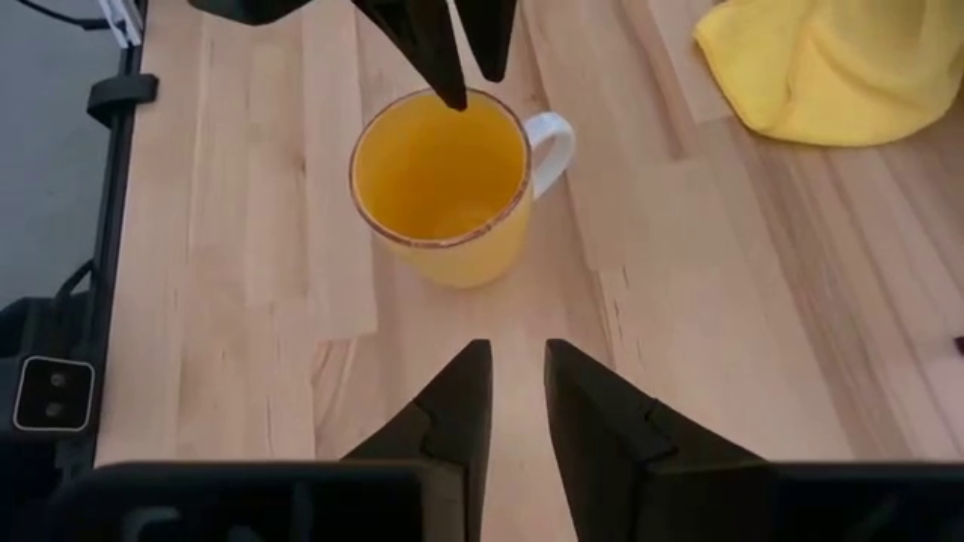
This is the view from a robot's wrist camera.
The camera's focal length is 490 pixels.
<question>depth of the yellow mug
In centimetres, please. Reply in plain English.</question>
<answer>Approximately 29.9cm.</answer>
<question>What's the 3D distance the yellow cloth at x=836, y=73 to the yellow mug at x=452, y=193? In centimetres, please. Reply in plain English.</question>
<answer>roughly 26.7cm</answer>
